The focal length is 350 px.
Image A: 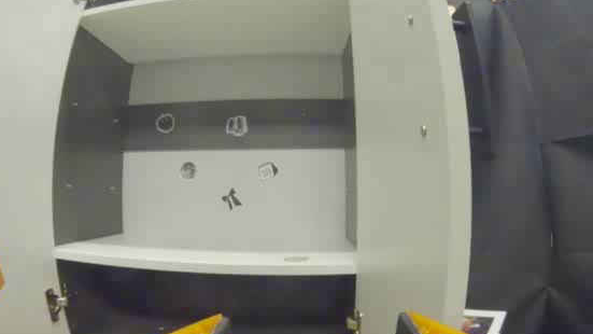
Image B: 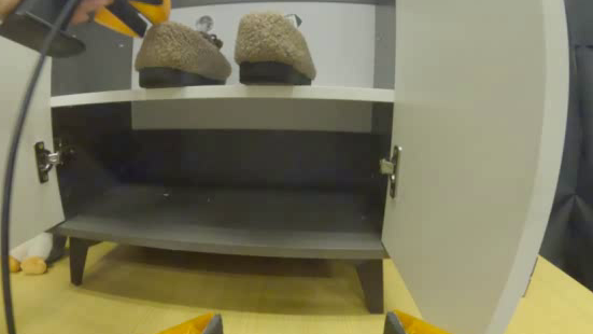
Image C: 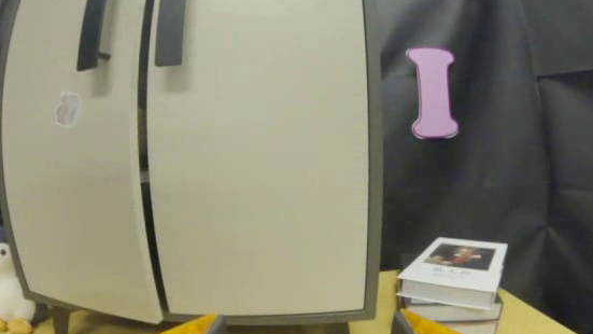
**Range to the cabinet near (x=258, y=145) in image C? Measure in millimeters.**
~357 mm.

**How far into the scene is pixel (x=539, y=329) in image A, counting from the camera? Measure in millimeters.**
~841 mm.

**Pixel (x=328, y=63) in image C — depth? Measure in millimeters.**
~356 mm.

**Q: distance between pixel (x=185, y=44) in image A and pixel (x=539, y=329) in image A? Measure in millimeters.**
~1421 mm.

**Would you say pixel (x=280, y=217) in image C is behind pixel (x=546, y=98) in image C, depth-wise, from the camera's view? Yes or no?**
No.

